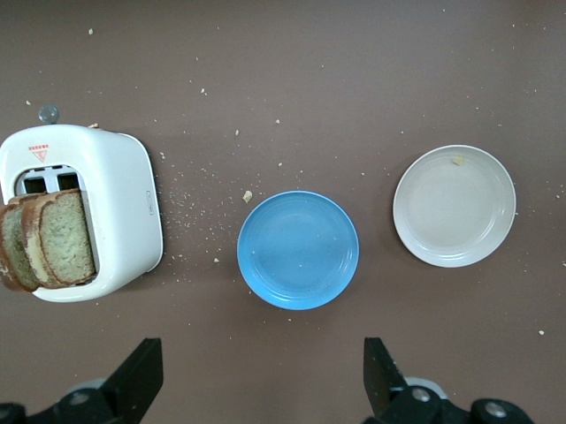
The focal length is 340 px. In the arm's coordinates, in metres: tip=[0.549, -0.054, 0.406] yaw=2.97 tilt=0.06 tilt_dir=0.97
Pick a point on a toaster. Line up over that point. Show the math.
Toaster: pixel (48, 158)
Where the gripper would land: (286, 218)
Error right in the image ≈ -0.279 m
Error up in the image ≈ 0.101 m
Image right, in the arm's axes = (cos(yaw), sin(yaw)) = (cos(2.97), sin(2.97)) = (-0.985, 0.171)
Image up, in the arm's axes = (-sin(yaw), cos(yaw)) = (-0.171, -0.985)
Move = error right × image right + error up × image up = -0.279 × (-0.985, 0.171) + 0.101 × (-0.171, -0.985) = (0.258, -0.147) m
New position = tip + move = (0.549, -0.054) + (0.258, -0.147) = (0.807, -0.201) m
Distance to move = √(0.258² + (-0.147)²) = 0.297 m
Lined up before the move (within 0.02 m)? 0.297 ≥ 0.02, so no
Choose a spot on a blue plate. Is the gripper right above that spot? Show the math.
Blue plate: pixel (297, 240)
Where the gripper would land: (286, 218)
Error right in the image ≈ 0.018 m
Error up in the image ≈ -0.038 m
Image right, in the arm's axes = (cos(yaw), sin(yaw)) = (cos(2.97), sin(2.97)) = (-0.985, 0.171)
Image up, in the arm's axes = (-sin(yaw), cos(yaw)) = (-0.171, -0.985)
Move = error right × image right + error up × image up = 0.018 × (-0.985, 0.171) + (-0.038) × (-0.171, -0.985) = (-0.011, 0.041) m
New position = tip + move = (0.549, -0.054) + (-0.011, 0.041) = (0.538, -0.013) m
Distance to move = √((-0.011)² + 0.041²) = 0.042 m
Lined up (within 0.02 m)? 0.042 ≥ 0.02, so no
